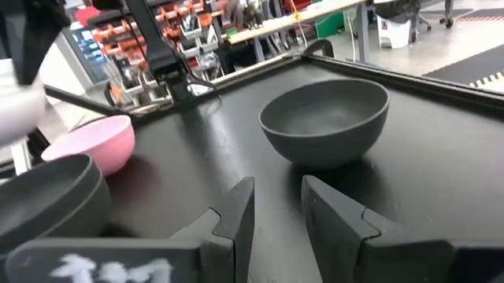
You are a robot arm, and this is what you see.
Query: What does the dark bowl at [323, 121] measure across (inches)?
Result: Roughly 4.9 inches.
Query: Which one is more in the foreground, the pink bowl at [113, 142] or the dark bowl at [323, 121]?
Result: That would be the dark bowl.
